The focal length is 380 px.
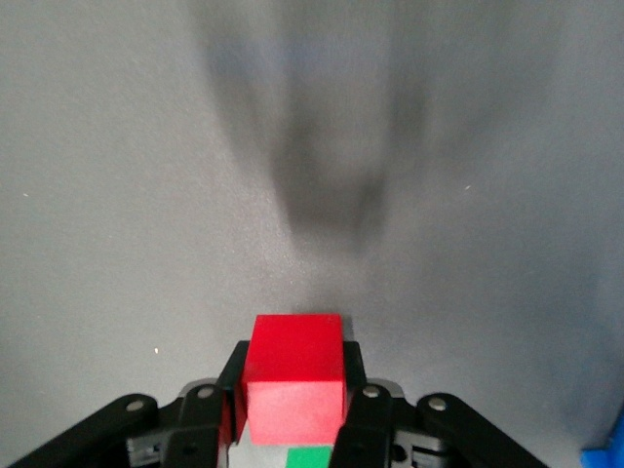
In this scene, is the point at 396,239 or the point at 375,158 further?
the point at 396,239

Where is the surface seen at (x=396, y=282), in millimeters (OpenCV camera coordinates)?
(45, 26, 207)

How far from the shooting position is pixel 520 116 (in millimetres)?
159

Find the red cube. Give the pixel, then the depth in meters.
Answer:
[294,374], 0.126 meters

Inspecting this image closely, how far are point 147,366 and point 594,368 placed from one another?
0.290 metres

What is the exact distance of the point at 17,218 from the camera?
0.191 meters

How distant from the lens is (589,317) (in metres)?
0.218

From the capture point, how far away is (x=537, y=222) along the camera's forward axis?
18.5 centimetres

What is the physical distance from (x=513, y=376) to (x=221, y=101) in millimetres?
242

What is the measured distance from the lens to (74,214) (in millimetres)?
188

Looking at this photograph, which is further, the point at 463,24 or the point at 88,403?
the point at 88,403

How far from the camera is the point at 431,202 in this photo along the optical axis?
7.12 inches

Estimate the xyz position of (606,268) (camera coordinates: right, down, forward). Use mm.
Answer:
(156, 18, 199)

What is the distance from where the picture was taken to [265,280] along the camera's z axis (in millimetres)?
208

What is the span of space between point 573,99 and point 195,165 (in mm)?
165

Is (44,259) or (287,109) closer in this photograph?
(287,109)

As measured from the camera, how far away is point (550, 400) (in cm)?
25.7

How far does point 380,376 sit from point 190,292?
0.438 feet
